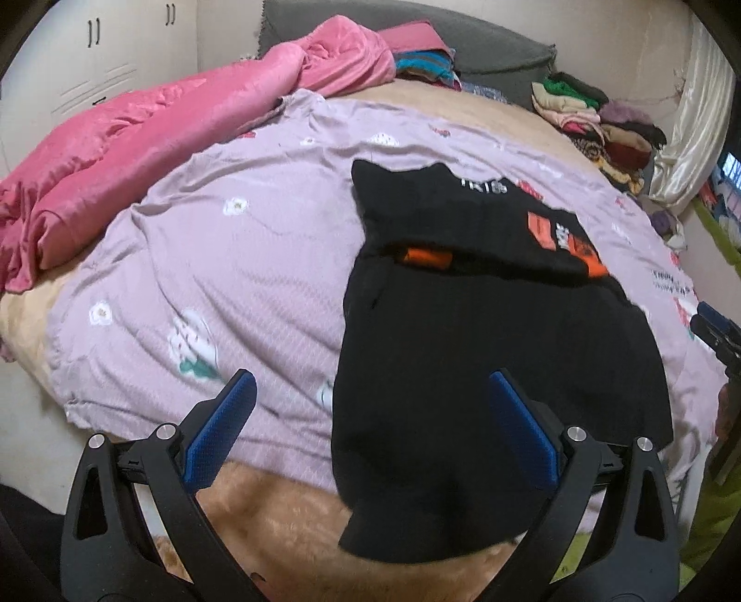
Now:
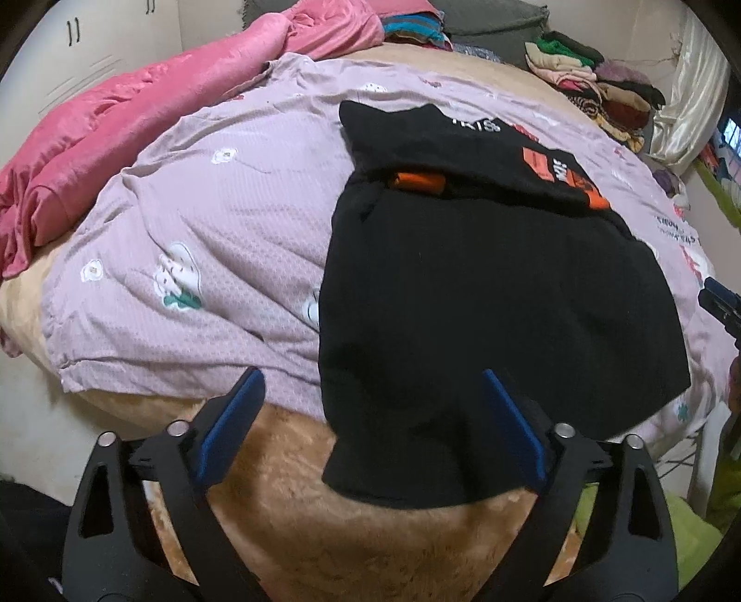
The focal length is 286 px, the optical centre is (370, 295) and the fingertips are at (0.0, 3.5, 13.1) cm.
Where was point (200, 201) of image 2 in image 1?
[211, 258]
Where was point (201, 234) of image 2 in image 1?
[216, 302]
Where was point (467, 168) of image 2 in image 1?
[474, 243]
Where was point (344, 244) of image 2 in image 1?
[354, 327]
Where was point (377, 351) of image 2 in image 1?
[384, 437]
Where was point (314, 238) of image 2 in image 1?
[326, 320]
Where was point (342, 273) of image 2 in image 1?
[354, 358]
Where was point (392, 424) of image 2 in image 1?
[396, 497]
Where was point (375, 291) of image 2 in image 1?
[384, 383]
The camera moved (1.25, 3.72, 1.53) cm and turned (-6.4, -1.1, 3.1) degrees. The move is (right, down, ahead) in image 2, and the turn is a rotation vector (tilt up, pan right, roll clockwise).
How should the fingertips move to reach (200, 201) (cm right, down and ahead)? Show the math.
Match in image 1: (211, 258)
Lens distortion: too large to triangulate
Depth by eye ≈ 23.8 cm
Right of the camera ≈ -17.0 cm
Down from the camera ≈ -9.4 cm
From the fingertips = (right, down, depth) − fingertips = (-17.0, -9.4, 23.8) − (0.0, 3.5, 13.1) = (-17.0, -12.9, 10.7) cm
Would the fingertips close on that exact spot? no
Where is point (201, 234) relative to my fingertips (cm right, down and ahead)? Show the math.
Match in image 1: (216, 302)
Lens distortion: too large to triangulate
Depth by eye ≈ 18.8 cm
Right of the camera ≈ -12.9 cm
Down from the camera ≈ -4.6 cm
From the fingertips = (right, down, depth) − fingertips = (-12.9, -4.6, 18.8) − (0.0, 3.5, 13.1) = (-12.9, -8.1, 5.7) cm
Would the fingertips close on that exact spot? no
